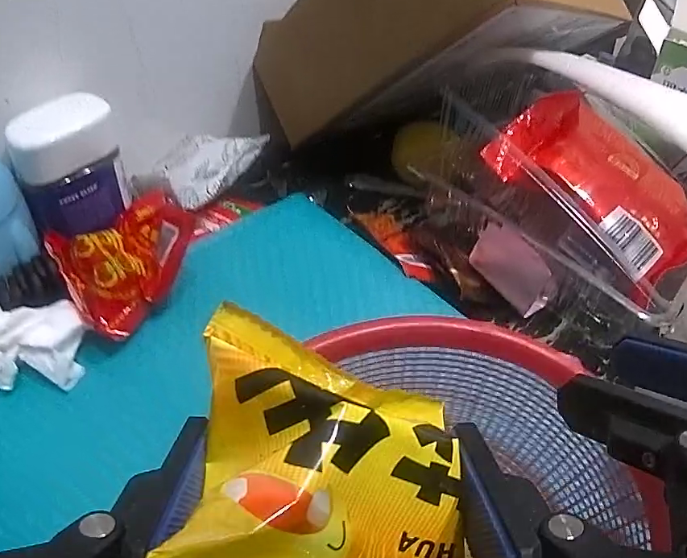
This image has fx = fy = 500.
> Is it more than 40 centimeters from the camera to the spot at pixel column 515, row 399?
nope
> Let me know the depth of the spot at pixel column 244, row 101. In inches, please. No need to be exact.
16 inches
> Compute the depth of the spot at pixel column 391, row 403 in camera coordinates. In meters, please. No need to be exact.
0.10 meters
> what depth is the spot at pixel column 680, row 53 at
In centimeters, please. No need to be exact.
33 centimeters
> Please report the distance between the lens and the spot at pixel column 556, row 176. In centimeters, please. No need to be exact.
28 centimeters
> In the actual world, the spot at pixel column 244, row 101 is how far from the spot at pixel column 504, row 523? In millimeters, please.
396 millimeters
